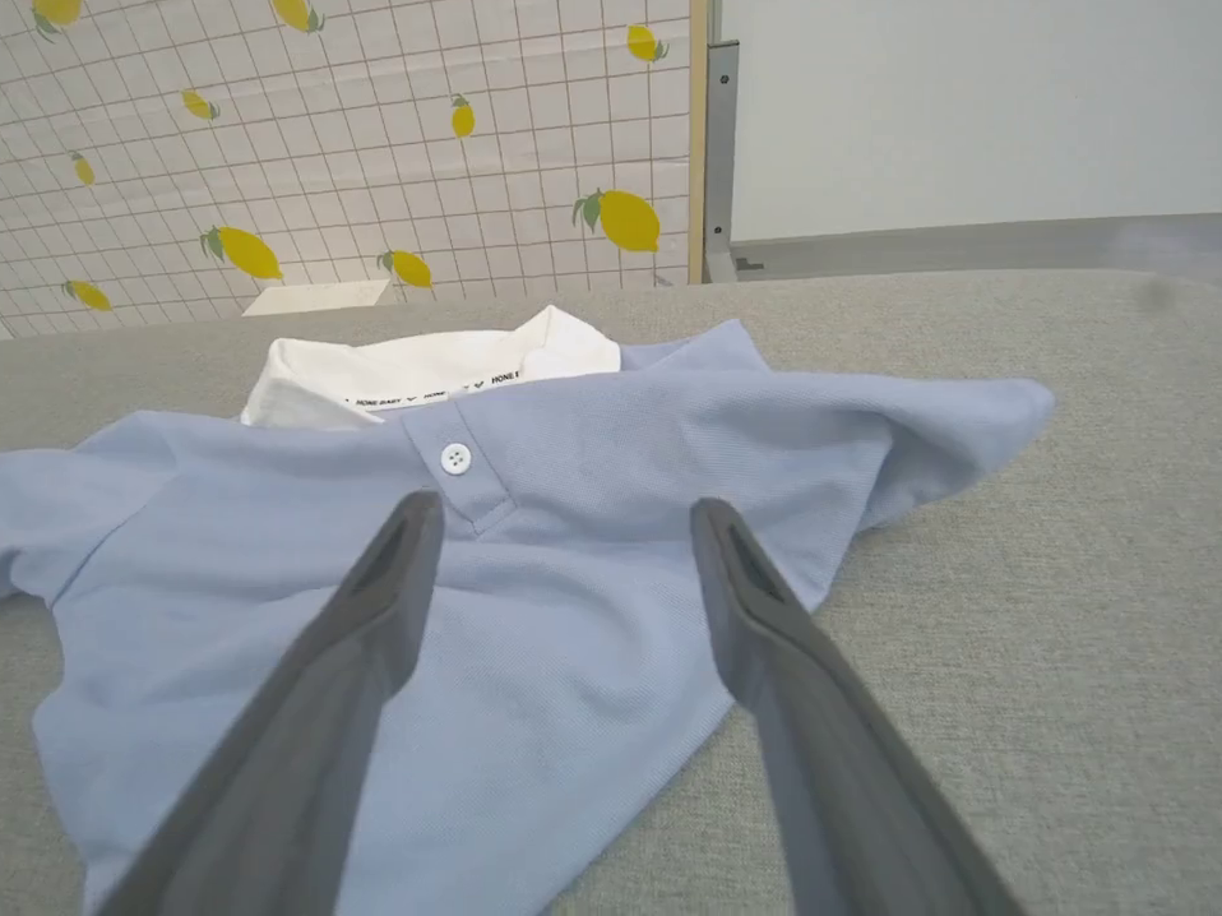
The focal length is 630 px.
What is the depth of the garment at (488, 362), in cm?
33.1
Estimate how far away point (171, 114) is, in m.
0.842
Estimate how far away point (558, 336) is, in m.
0.347
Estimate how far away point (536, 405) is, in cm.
24.4
